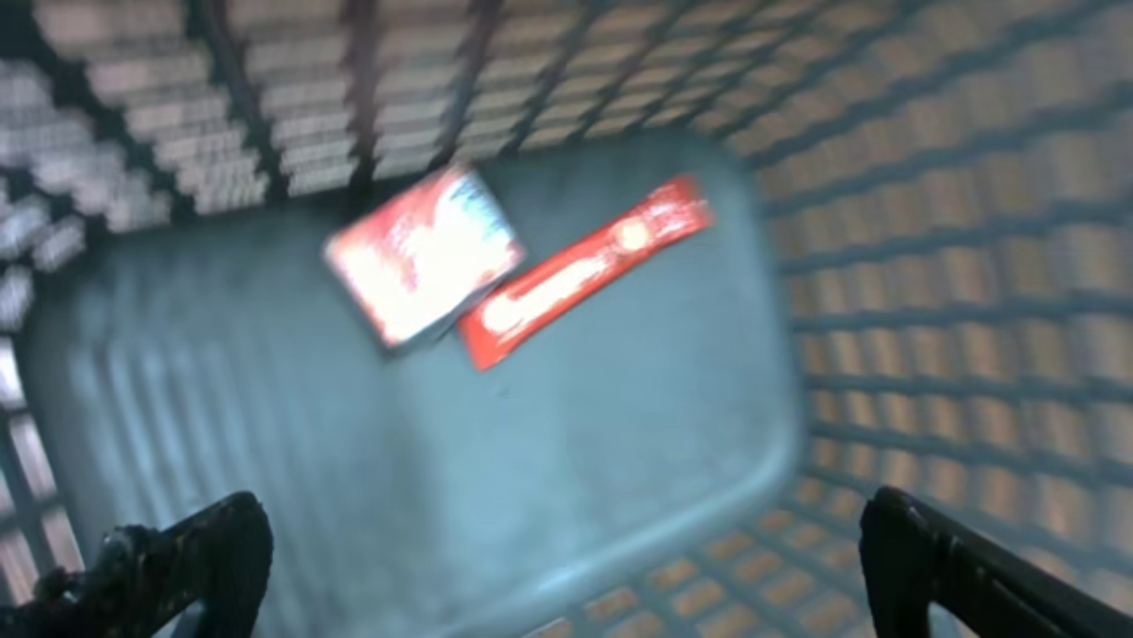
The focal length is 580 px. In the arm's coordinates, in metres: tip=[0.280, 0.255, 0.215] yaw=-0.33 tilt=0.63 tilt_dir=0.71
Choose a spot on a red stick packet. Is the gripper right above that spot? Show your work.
Red stick packet: at (524, 303)
Spot straight below the gripper: (425, 416)
Offset right in the picture ≈ 0.046 m
Offset up in the picture ≈ 0.056 m
Picture right, in the arm's axes = (cos(yaw), sin(yaw)) = (cos(-0.33), sin(-0.33)) = (0.946, -0.324)
Picture up, in the arm's axes = (-sin(yaw), cos(yaw)) = (0.324, 0.946)
Move = offset right × picture right + offset up × picture up = 0.046 × (0.946, -0.324) + 0.056 × (0.324, 0.946) = (0.062, 0.038) m
Goal = tip + move = (0.280, 0.255) + (0.062, 0.038) = (0.342, 0.293) m
Distance to move = √(0.062² + 0.038²) = 0.073 m
Lined up (within 0.02 m)? 0.073 ≥ 0.02, so no
